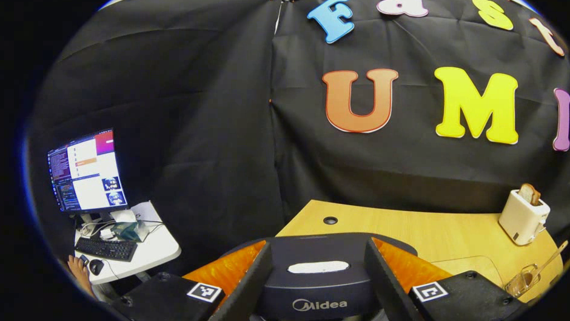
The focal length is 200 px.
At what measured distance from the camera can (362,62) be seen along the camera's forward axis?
616 millimetres

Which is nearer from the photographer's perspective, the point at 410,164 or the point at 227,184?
the point at 410,164

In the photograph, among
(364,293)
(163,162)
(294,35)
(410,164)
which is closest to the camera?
(364,293)

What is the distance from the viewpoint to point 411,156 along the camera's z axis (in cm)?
57.4

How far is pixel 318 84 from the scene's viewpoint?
0.746 meters

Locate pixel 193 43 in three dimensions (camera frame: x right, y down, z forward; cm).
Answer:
(-40.3, -52.3, 57.5)

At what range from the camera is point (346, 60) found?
2.139 ft

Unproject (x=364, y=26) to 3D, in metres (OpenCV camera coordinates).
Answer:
(0.283, -0.627, 0.551)

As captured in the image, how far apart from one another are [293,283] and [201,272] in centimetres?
6.4

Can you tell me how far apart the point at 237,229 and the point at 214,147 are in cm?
45.3

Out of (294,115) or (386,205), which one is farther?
(294,115)

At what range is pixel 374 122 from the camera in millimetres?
639

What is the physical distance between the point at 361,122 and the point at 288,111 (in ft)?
1.054

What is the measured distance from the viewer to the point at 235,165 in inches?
32.57

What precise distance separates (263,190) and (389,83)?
771 mm

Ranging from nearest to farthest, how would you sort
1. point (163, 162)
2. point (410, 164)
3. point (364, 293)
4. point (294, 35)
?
point (364, 293) → point (410, 164) → point (163, 162) → point (294, 35)

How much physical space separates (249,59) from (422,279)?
0.935 metres

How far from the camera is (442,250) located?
0.354 meters

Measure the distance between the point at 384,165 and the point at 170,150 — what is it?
32.36 inches

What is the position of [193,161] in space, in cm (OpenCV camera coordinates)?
(-37.6, 0.4, 72.1)

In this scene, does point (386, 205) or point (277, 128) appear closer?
point (386, 205)

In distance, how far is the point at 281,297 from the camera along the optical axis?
10.7cm

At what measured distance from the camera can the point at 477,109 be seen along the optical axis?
1.204ft
